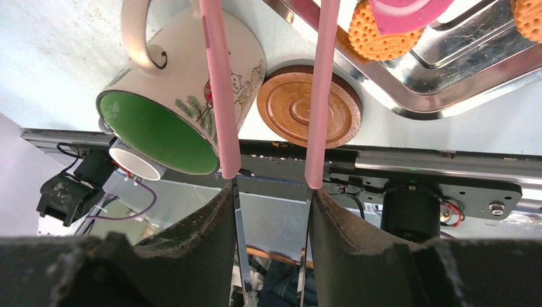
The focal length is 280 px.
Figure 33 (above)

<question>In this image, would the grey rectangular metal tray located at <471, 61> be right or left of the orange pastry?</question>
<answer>right</answer>
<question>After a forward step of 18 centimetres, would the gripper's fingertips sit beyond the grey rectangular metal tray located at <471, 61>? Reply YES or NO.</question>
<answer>YES</answer>
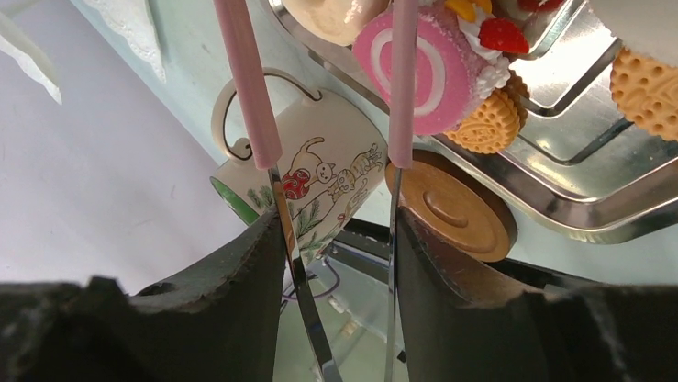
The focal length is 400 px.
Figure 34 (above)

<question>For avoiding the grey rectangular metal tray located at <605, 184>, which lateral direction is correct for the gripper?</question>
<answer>left</answer>
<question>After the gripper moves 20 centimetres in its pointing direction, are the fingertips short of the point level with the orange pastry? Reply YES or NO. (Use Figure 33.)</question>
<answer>NO</answer>
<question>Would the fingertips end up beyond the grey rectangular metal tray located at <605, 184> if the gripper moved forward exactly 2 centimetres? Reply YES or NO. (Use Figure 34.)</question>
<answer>NO</answer>
